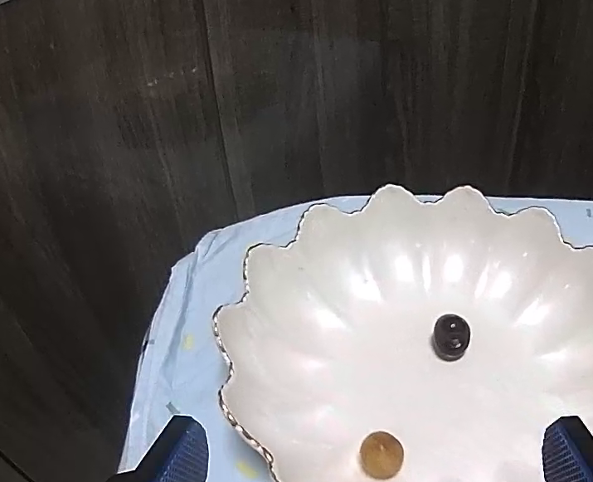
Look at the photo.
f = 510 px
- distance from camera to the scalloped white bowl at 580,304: 330 millimetres
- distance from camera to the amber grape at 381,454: 272 millimetres
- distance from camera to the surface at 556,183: 670 millimetres
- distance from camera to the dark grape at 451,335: 334 millimetres
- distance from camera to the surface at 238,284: 420 millimetres
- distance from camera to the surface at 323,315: 370 millimetres
